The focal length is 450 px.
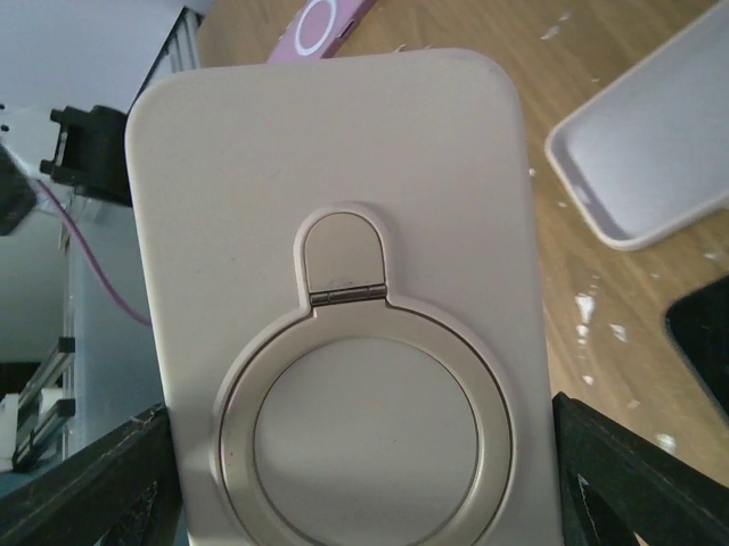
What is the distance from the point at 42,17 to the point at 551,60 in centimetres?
68.7

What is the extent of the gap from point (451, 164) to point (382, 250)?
0.068 ft

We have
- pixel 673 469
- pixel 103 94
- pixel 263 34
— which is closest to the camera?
pixel 673 469

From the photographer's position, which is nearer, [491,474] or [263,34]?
[491,474]

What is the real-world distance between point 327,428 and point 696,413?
0.176m

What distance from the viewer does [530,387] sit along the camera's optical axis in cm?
8.5

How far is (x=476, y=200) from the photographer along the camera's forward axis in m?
0.084

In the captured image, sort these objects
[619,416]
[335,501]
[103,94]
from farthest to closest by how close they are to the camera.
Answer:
1. [103,94]
2. [619,416]
3. [335,501]

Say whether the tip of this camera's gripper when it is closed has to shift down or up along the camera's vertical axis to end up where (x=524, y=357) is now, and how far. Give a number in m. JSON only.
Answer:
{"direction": "up", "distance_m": 0.017}

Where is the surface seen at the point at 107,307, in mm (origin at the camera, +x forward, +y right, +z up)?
(719, -421, -54)

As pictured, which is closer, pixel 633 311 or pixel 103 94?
pixel 633 311

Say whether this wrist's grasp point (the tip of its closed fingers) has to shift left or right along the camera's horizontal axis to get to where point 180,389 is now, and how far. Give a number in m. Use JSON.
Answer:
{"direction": "left", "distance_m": 0.035}

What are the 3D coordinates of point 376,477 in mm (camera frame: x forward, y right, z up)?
(81, 2, -37)

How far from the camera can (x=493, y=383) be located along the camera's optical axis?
8.3cm

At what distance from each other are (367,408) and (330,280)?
0.081 ft

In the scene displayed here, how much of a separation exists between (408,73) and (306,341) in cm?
5.3

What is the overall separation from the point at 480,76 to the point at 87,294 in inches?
34.13

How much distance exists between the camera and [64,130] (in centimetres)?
39.4

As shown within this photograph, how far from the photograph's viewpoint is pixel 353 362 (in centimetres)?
8.2

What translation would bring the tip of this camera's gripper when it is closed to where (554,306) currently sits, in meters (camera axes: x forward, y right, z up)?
(0.131, 0.095, 0.017)

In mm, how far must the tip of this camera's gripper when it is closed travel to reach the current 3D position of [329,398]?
19

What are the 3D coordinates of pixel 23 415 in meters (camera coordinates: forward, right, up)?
(0.871, -0.678, -0.279)

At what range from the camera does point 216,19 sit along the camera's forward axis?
574 mm

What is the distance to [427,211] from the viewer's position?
83 millimetres

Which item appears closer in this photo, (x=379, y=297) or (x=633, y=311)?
(x=379, y=297)

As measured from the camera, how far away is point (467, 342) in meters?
0.083

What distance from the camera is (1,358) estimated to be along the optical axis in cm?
127.7
